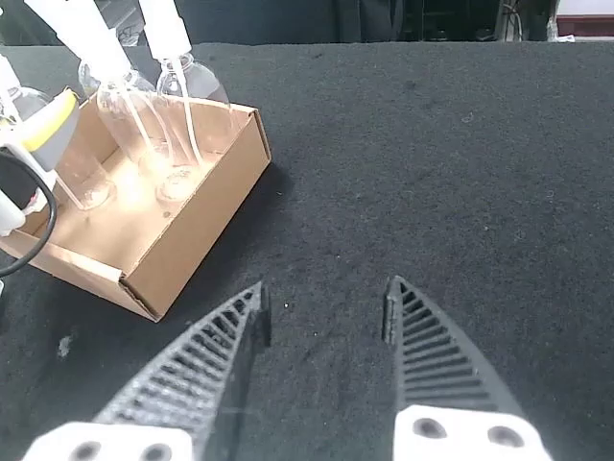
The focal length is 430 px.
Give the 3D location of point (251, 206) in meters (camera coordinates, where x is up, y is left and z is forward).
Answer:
(0.014, 0.034, 0.302)

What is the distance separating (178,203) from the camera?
0.31 meters

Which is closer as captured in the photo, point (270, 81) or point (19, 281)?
point (19, 281)

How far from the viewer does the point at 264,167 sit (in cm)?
32.2

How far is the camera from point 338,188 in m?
0.30

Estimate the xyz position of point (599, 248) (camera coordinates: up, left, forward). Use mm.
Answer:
(-12, -166, 242)

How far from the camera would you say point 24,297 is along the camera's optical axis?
0.945 ft

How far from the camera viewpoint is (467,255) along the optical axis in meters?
0.25

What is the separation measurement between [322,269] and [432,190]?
90 mm

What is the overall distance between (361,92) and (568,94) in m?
0.15

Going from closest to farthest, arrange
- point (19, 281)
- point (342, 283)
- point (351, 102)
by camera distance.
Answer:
1. point (342, 283)
2. point (19, 281)
3. point (351, 102)

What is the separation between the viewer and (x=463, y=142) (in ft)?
1.00

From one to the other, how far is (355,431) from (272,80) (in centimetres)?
29.3

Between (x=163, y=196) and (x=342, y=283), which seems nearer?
(x=342, y=283)

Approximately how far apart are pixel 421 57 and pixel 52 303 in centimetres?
33.5

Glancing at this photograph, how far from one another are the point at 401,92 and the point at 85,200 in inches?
10.04

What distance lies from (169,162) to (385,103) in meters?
0.17

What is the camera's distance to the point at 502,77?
1.102 feet

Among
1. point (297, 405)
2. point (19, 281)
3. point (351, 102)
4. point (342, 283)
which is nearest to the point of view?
point (297, 405)

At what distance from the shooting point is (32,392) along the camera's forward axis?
24.7cm

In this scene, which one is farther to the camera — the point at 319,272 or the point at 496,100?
the point at 496,100

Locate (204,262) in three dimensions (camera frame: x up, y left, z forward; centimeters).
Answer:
(-2.3, 6.2, 27.9)

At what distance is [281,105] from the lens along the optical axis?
36.2cm
